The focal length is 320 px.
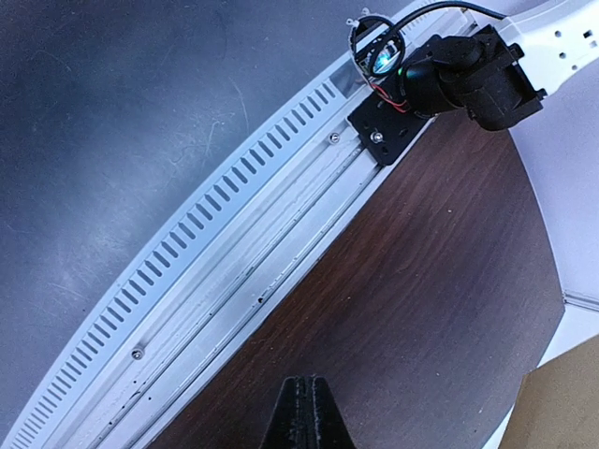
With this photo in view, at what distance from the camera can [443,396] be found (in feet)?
1.408

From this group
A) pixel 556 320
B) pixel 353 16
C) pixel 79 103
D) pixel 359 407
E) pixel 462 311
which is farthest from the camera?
pixel 556 320

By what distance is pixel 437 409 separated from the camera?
16.92 inches

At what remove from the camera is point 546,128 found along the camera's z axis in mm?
421

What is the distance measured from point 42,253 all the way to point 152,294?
10.6 cm

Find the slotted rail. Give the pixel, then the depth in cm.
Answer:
(215, 253), 26.8 cm

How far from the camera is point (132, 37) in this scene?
21.5cm

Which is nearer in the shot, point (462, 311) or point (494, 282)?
point (462, 311)

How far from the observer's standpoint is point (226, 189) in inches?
10.48

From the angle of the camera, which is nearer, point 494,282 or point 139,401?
point 139,401

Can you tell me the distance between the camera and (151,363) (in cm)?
25.1

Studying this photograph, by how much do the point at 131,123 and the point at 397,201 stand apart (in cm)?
27.7

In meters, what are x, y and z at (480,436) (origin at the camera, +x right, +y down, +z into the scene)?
(0.399, 0.485, 0.527)

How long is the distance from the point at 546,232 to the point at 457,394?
0.364 meters

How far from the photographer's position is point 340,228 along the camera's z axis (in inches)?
12.41

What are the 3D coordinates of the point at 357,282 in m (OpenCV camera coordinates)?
(0.057, 0.065, 0.331)

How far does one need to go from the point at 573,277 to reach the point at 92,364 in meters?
0.969

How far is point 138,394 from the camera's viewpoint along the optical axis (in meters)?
0.248
